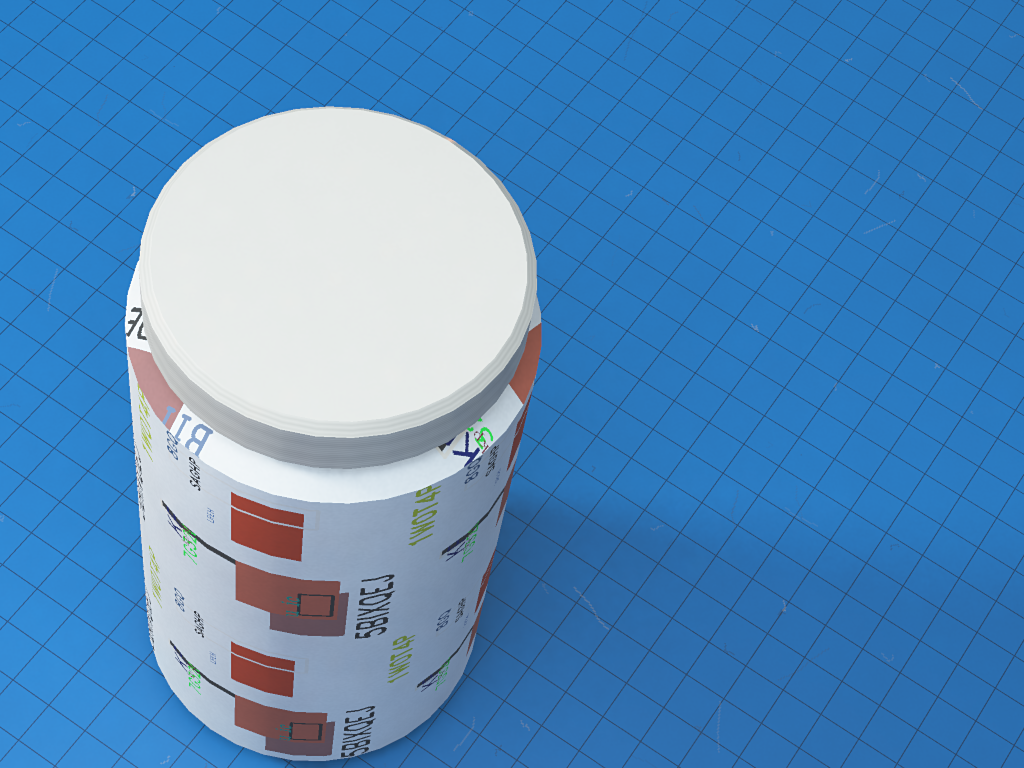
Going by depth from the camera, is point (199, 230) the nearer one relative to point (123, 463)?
yes

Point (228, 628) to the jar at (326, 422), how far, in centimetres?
It comes to 8.6 cm.

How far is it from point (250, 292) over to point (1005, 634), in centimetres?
Looks like 23.7 cm.

